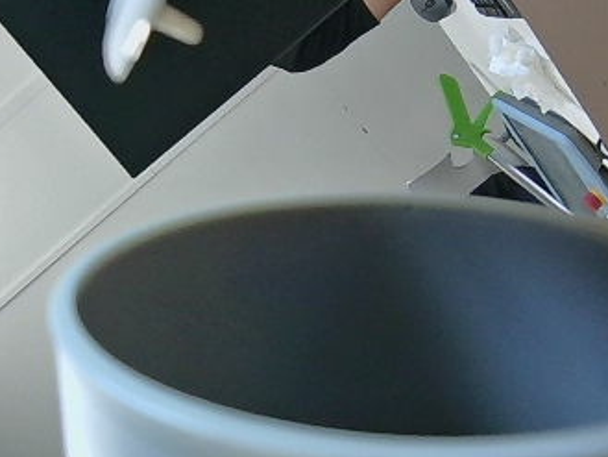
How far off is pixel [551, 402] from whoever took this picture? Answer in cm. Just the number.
12.7
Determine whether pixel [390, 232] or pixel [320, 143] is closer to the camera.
pixel [390, 232]
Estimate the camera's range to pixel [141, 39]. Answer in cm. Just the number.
68.4
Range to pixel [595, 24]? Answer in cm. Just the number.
62.5
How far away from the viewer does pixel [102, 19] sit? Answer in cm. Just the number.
70.7
